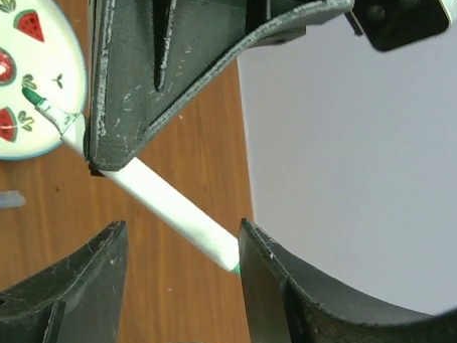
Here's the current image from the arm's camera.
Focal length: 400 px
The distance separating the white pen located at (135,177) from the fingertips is 2.5 centimetres.
